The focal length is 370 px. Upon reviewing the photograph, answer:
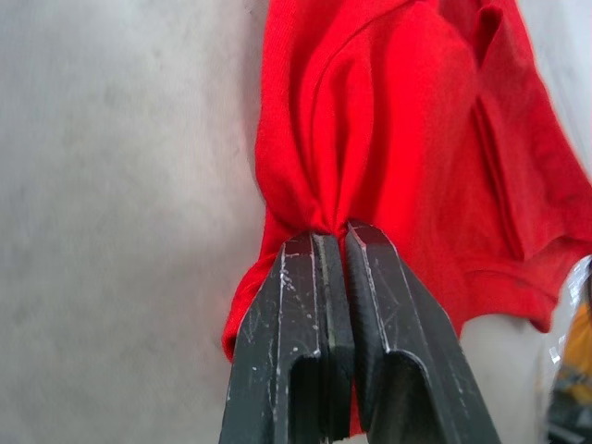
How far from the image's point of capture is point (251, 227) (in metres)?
0.101

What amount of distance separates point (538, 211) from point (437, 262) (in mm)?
98

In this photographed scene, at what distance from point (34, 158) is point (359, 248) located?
6.8cm

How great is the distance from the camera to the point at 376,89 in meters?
0.113

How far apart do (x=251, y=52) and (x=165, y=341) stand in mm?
84

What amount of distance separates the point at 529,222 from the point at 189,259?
0.543 feet

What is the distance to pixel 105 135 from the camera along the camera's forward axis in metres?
0.080

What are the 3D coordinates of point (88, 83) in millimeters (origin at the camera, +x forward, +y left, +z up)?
(79, 46, 30)

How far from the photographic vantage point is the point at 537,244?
17.7 cm

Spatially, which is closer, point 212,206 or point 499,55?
point 212,206

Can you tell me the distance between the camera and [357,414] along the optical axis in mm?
65

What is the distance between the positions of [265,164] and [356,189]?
0.026 metres

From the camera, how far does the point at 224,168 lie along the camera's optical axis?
0.323ft

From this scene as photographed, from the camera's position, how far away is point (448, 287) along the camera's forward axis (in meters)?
0.133

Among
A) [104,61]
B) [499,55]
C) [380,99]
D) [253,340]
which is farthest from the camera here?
[499,55]

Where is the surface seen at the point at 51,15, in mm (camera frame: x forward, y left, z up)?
(76, 52, 43)

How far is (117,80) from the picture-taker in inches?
3.27

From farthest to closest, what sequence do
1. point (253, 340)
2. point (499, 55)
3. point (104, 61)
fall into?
point (499, 55)
point (104, 61)
point (253, 340)

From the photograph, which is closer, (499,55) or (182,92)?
(182,92)

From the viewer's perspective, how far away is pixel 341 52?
0.344 feet

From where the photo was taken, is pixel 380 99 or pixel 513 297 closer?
pixel 380 99

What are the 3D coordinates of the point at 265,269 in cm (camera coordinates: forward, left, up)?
(8.9, 0.8, -1.2)
